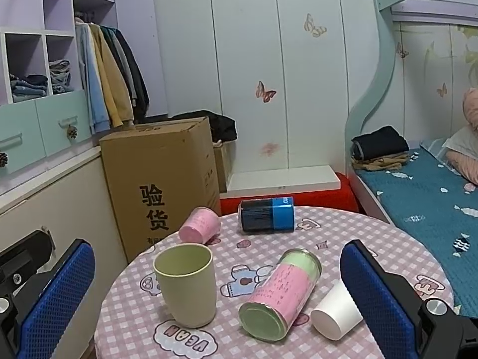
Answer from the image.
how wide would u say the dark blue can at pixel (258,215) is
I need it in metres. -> 0.067 m
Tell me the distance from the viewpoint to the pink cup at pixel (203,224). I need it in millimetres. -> 584 mm
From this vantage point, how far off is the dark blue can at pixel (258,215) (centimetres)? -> 59.3 cm
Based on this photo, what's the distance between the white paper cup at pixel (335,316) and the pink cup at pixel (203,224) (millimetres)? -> 332 mm
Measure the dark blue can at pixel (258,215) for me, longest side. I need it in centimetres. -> 11.0 cm
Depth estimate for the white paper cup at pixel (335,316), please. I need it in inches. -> 11.7 in
